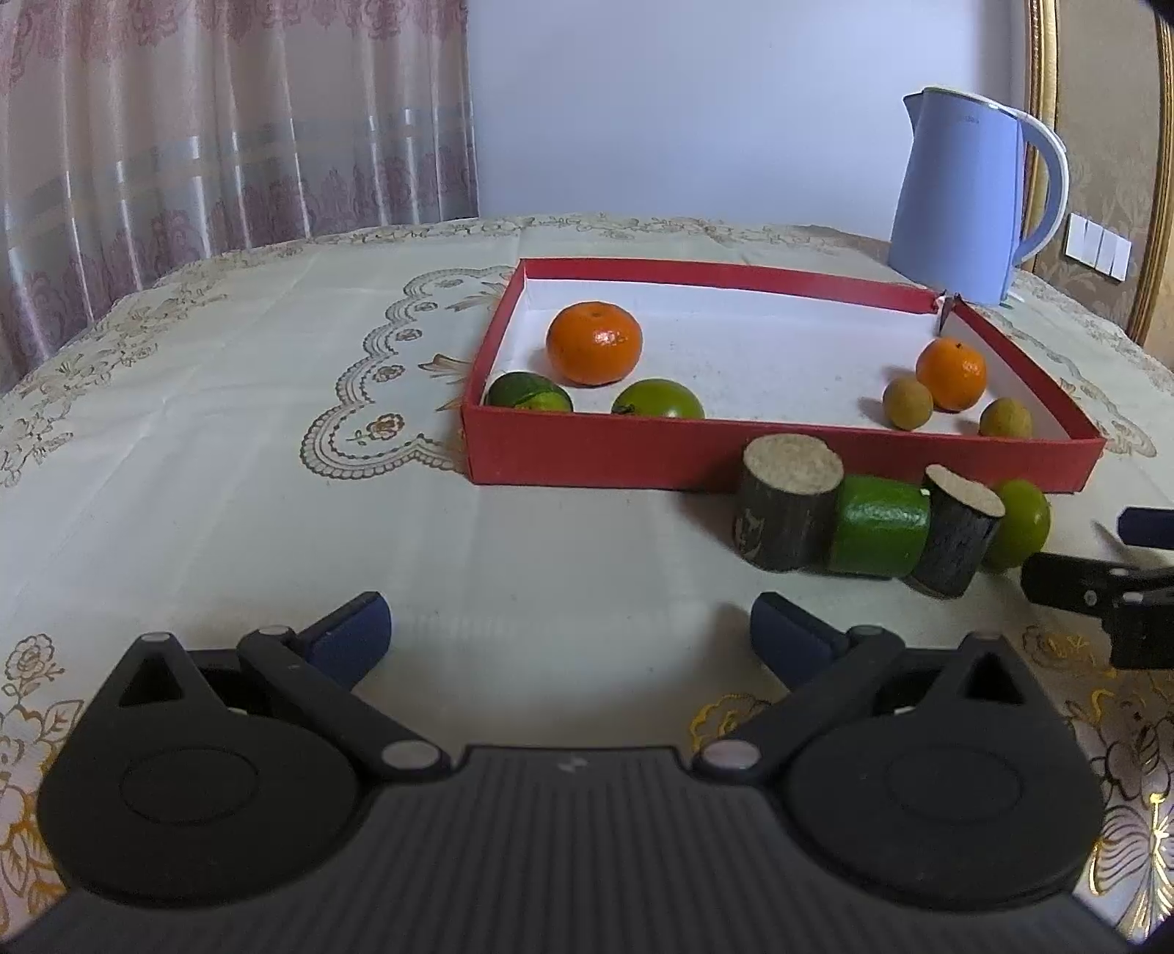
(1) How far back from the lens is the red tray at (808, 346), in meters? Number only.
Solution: 0.309
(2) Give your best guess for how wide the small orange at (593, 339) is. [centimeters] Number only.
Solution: 4.5
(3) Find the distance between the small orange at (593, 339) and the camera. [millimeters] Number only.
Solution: 244
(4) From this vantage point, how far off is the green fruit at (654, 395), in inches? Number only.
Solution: 7.7
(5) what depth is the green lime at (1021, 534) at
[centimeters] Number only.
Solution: 15.0
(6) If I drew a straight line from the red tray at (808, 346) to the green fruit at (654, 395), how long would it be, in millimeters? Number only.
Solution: 169
